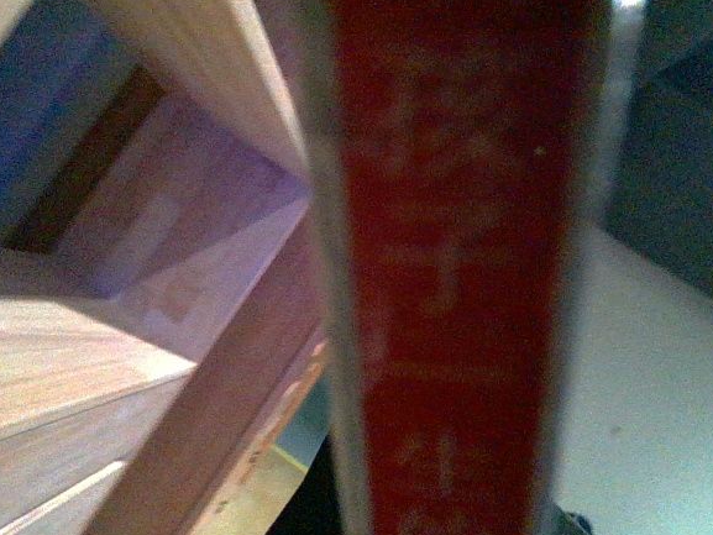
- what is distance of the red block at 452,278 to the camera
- 0.057 m
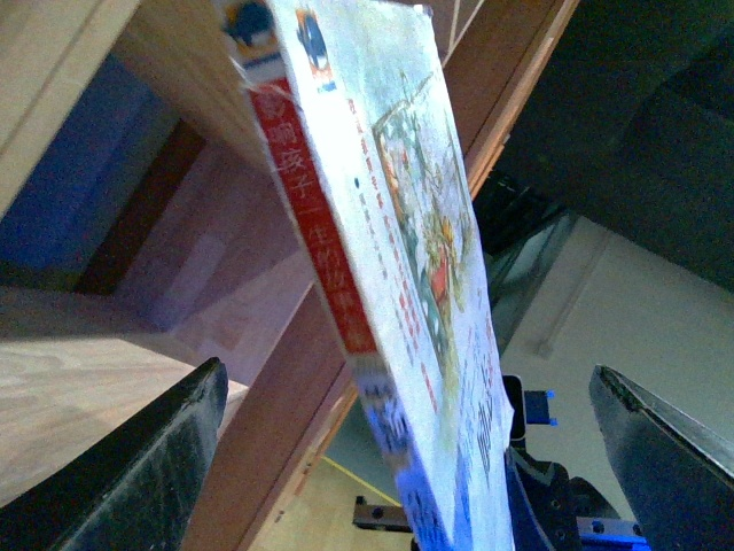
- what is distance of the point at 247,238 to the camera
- 0.731 m
